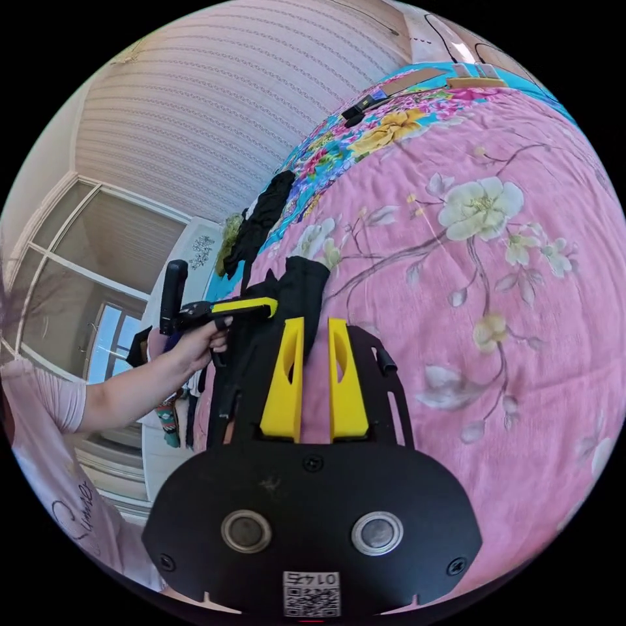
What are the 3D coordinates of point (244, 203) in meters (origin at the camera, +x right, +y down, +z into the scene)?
(-0.713, -1.174, 1.555)

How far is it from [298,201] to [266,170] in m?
1.213

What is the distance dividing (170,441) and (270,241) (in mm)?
1169

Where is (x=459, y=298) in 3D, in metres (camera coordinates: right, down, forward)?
(0.125, -0.018, 0.129)

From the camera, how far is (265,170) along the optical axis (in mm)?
1249

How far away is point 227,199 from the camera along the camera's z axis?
58.56 inches

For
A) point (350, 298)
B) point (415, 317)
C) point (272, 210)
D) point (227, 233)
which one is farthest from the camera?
point (227, 233)

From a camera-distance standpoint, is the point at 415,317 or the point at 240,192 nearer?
the point at 415,317

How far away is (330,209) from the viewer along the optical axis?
1.049ft

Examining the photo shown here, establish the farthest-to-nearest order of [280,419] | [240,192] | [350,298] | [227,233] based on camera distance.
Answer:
[240,192]
[227,233]
[350,298]
[280,419]

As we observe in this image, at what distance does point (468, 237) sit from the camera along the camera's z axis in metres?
0.127

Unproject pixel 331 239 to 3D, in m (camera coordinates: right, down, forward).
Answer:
(0.028, -0.130, 0.282)

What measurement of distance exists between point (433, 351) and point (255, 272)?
0.533 m

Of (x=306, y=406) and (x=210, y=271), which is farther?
(x=210, y=271)

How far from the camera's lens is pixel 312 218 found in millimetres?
395

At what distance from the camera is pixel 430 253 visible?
0.157m

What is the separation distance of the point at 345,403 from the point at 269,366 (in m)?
0.039

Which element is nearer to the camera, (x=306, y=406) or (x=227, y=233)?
(x=306, y=406)

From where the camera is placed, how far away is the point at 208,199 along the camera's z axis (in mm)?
1454

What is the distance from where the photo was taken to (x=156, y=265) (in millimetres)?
1373

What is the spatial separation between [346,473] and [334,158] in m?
0.660

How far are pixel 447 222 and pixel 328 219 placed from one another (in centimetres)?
21.7

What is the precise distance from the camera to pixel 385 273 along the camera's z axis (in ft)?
0.632
